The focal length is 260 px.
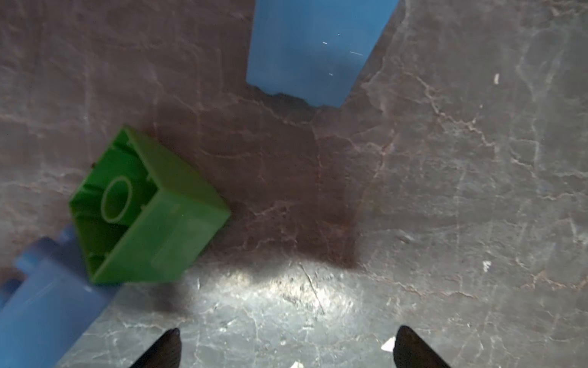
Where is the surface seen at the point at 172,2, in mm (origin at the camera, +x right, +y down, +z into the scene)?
(-39, -54, 83)

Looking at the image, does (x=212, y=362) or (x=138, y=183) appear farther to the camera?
(x=212, y=362)

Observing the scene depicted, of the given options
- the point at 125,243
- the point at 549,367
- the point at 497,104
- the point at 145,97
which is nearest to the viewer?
the point at 125,243

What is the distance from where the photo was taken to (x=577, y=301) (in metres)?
0.143

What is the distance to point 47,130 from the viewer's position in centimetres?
8.4

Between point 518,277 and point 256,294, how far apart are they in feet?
0.435

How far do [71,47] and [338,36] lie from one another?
83mm

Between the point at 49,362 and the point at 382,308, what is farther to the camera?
the point at 382,308

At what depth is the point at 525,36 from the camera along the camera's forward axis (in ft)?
0.345

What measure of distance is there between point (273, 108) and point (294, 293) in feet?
0.242

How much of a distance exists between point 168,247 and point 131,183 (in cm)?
2.0

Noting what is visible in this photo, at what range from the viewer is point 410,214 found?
0.113 m

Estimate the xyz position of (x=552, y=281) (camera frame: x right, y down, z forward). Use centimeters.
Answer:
(13.6, 4.8, 13.6)

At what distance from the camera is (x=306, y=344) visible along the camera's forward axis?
0.391 feet

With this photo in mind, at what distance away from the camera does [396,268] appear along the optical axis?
118 millimetres

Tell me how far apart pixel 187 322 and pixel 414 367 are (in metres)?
0.088

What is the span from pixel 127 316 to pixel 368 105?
125 mm

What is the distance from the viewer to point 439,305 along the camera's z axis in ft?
0.417

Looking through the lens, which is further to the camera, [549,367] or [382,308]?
[549,367]

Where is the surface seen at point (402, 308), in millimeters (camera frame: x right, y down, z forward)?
(53, 57, 124)

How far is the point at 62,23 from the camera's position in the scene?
7.9 centimetres

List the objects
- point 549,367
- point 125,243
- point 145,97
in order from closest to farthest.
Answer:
point 125,243, point 145,97, point 549,367

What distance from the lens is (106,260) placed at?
66 millimetres
